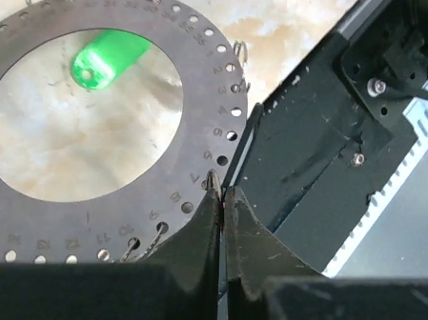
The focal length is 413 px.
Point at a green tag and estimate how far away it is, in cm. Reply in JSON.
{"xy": [105, 59], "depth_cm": 20.8}
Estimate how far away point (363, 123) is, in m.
0.303
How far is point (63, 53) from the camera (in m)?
0.214
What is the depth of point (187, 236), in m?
0.098
